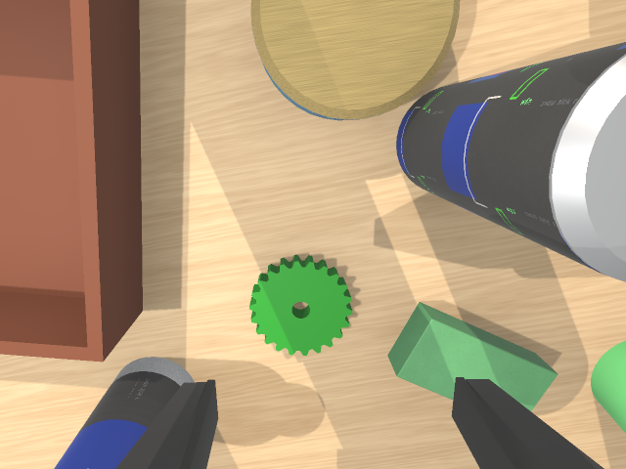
How far away does the can seen at (574, 154) sit from the point where this was shot, in m? Roughly is fine. Number only.

0.09

Which lies at the greater depth: the spot at pixel (94, 318) or the block seen at (468, 355)?

block seen at (468, 355)

Length of the straight line joining the block seen at (468, 355) and the gear seen at (306, 319), in m? Roughly is fine. Number only.

0.09

Hey, which is nearer the camera, the spot at pixel (424, 155) or the spot at pixel (469, 319)?

spot at pixel (424, 155)

Give the depth of the gear seen at (306, 319) relative to the camera. In m, please. Roughly is fine. Number only.

0.22

Is the separation between the spot at pixel (562, 376) and the camera under 0.52 meters? True or false?

true

From the camera, how far is the spot at pixel (528, 388), in m? Roughly is fine. Number only.

0.23

Quick one: depth of the spot at pixel (268, 336), in m? Roughly is fine. Number only.

0.23

